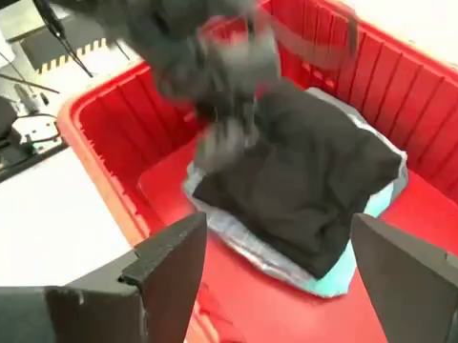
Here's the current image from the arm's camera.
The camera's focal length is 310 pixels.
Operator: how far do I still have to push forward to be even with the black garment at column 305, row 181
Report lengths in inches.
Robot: 11.1 inches
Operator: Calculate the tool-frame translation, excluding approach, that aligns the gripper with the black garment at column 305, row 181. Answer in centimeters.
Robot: right by 6.3 centimeters, then down by 9.8 centimeters
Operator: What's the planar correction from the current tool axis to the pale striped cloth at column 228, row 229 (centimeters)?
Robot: left by 4.0 centimeters, then down by 16.9 centimeters
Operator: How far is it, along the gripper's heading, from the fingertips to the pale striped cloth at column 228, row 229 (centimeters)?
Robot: 28.0 centimeters
